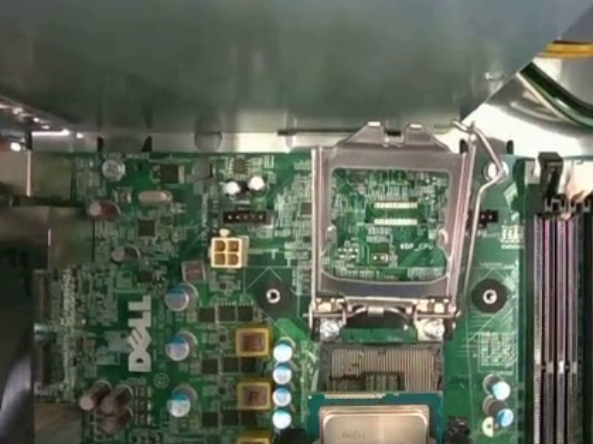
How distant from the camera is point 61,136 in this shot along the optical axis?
20.7cm

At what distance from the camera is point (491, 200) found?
191 millimetres

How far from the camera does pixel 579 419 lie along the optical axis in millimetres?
185

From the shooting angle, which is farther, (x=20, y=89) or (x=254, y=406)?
(x=254, y=406)

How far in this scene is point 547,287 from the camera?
0.186 m

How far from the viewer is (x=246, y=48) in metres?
0.112

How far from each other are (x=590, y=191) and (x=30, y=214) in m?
0.173

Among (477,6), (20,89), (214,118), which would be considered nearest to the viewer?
(477,6)

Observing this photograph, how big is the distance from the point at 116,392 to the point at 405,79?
5.49 inches

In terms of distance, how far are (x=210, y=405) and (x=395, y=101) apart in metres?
0.120

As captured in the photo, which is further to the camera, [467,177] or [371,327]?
[371,327]

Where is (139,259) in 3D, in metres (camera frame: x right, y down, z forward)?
(-0.054, 0.013, 0.199)

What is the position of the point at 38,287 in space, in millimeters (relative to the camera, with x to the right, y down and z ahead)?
(-88, 23, 199)

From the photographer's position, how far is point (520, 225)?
19.0 cm

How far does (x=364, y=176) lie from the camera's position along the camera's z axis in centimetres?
19.4

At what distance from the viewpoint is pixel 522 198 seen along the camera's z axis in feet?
0.623

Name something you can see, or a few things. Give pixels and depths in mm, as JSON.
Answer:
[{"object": "motherboard", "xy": [174, 252], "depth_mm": 198}, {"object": "open socket", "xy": [378, 369], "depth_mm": 190}]

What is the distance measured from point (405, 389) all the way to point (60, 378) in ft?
0.393
